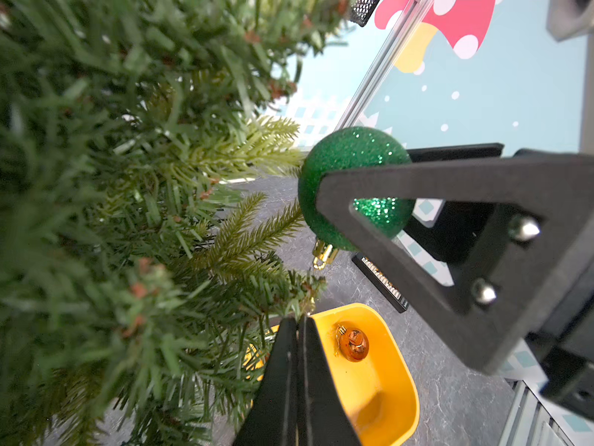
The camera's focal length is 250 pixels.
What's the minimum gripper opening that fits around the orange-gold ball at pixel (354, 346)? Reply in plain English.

Around 1.9 in, I'd say.

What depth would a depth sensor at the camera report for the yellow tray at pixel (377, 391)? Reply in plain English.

Its depth is about 15.7 in.

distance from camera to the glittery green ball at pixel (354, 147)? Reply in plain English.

Somewhere near 4.2 in.

